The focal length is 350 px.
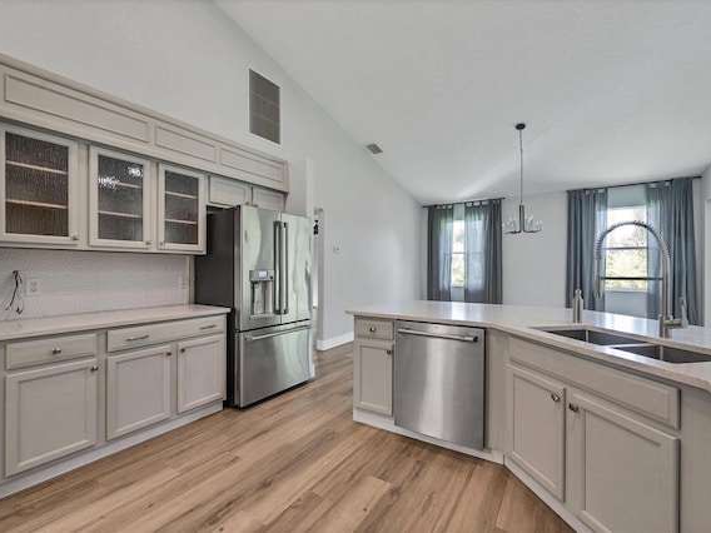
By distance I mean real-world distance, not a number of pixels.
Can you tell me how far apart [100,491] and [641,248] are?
758 centimetres

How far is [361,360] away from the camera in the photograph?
268 cm

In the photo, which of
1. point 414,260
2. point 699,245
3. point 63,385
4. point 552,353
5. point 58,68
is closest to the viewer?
point 552,353

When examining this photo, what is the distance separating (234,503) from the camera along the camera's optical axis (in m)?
1.79

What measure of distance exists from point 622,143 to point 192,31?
5.37m

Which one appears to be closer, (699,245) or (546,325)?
(546,325)

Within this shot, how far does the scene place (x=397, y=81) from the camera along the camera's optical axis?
13.2 ft

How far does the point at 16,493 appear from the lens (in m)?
1.86

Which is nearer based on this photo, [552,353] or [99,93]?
[552,353]

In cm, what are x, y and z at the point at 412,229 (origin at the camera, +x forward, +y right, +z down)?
(781, 128, -83)

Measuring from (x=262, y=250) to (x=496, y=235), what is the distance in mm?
5597

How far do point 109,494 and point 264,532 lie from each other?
950 mm

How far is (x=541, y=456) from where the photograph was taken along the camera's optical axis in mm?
1751

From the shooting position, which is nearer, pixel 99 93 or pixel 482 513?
pixel 482 513

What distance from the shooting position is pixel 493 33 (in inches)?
127

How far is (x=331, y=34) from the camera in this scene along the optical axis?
3.60m

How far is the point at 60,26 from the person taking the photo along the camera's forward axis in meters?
2.44

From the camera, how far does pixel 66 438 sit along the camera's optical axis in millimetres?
2022

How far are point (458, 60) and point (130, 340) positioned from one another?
3.89 metres

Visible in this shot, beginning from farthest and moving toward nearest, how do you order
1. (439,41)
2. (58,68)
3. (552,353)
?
(439,41)
(58,68)
(552,353)

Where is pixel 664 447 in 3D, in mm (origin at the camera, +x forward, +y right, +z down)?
(1169, 1032, 605)

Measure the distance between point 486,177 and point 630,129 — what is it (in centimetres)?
214

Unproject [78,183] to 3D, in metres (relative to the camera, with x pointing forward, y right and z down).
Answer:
(2.34, -1.88, -0.57)
